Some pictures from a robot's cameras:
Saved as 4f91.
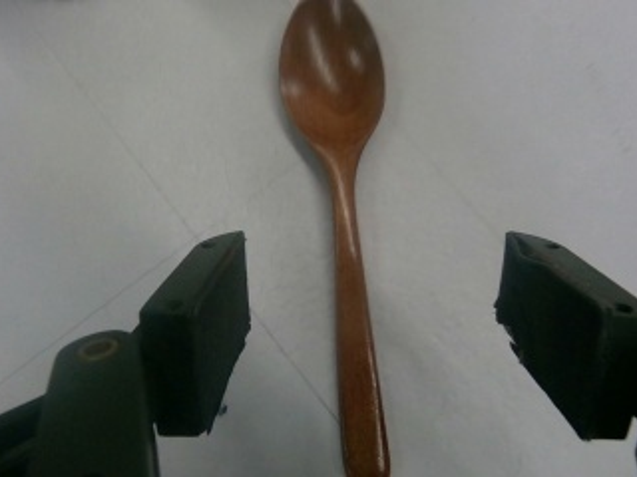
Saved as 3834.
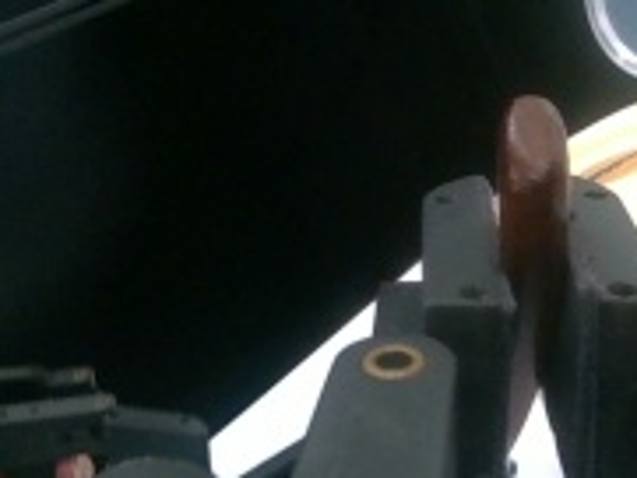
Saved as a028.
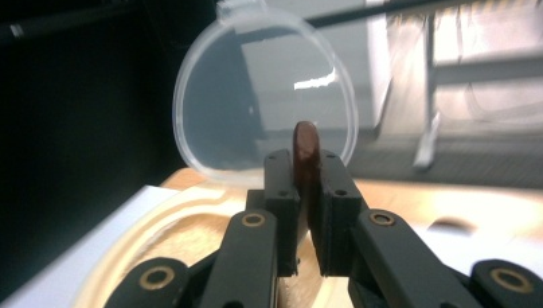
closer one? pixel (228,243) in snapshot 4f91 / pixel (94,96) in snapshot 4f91 pixel (228,243) in snapshot 4f91
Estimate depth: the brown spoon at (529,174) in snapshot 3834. roughly 8.6 centimetres
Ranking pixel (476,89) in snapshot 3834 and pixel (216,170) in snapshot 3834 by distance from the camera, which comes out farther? pixel (476,89) in snapshot 3834
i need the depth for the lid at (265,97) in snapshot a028 roughly 22.0 centimetres
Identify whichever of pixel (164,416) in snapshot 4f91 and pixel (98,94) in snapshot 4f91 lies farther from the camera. pixel (98,94) in snapshot 4f91
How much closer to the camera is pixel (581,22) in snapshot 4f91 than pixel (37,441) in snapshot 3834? 10.4 centimetres
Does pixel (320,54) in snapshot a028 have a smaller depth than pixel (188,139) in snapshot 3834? yes
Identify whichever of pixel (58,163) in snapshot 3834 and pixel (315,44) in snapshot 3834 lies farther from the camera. pixel (315,44) in snapshot 3834
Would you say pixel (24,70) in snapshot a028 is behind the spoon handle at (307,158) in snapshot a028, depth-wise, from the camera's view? yes
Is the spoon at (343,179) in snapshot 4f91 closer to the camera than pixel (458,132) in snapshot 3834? yes
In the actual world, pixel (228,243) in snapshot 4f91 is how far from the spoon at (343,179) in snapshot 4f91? roughly 7.9 centimetres
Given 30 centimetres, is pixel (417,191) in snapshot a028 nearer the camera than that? no
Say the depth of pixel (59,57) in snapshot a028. roughly 103.4 centimetres
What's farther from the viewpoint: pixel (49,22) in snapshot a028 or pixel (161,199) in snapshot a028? pixel (49,22) in snapshot a028
